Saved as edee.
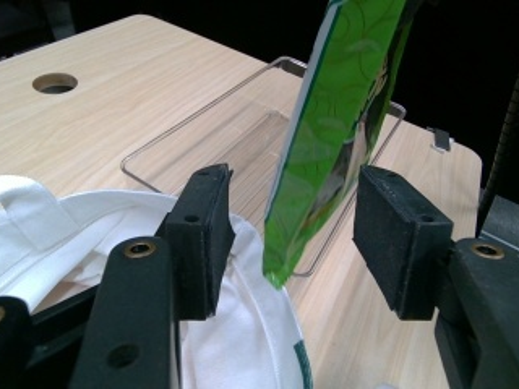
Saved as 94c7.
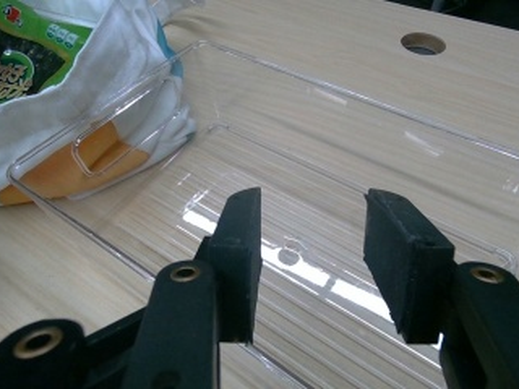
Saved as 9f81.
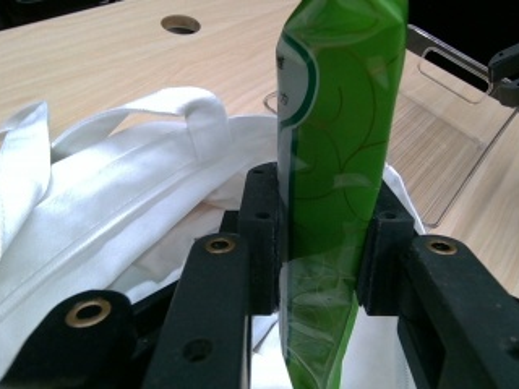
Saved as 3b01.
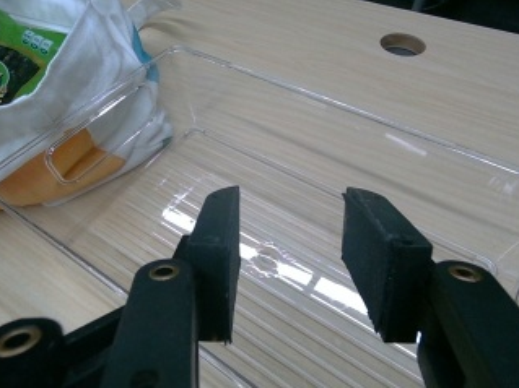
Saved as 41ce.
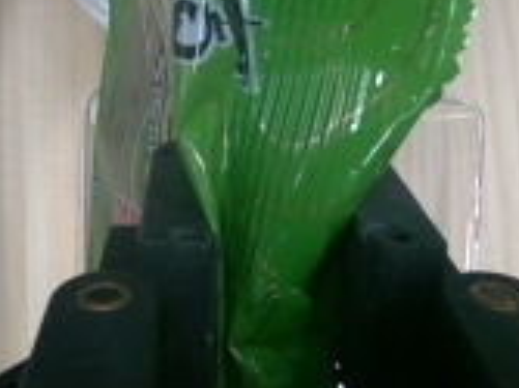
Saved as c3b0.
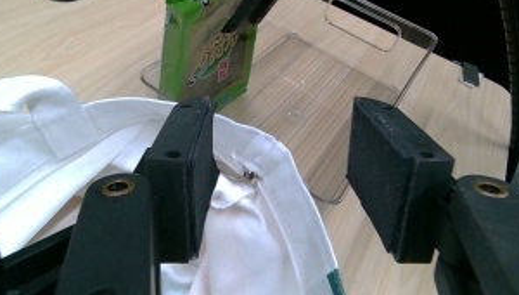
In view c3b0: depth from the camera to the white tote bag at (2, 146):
184 millimetres
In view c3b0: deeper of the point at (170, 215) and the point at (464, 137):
the point at (464, 137)
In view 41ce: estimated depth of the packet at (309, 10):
69 millimetres
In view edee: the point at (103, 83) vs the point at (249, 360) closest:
the point at (249, 360)
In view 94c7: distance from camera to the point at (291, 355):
195 millimetres
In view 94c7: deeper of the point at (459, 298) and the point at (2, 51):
the point at (2, 51)
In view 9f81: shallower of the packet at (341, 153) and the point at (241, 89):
the packet at (341, 153)
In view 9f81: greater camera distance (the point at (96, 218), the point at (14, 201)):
the point at (96, 218)
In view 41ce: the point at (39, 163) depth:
305 millimetres
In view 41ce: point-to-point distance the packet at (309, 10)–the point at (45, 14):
260 millimetres
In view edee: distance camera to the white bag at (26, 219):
188 millimetres
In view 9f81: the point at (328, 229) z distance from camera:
83 millimetres
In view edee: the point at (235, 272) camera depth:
213 millimetres
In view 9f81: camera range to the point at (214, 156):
226 millimetres
